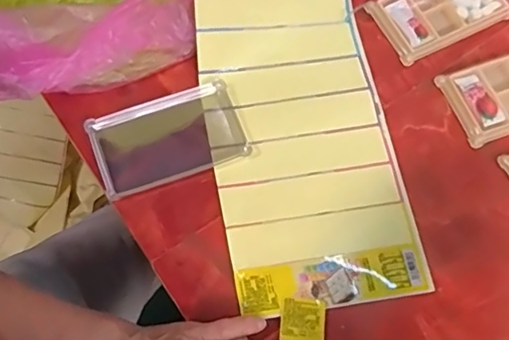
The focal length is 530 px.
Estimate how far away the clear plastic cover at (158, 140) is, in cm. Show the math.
Edges: (97, 162), (238, 117)
Real size: about 14.3 cm
Size in the image = sqrt((238 - 97)^2 + (162 - 117)^2) = 148 px
Distance from the camera = focal length * real size / size in the image = 530 * 14.3 / 148 = 51.2 cm
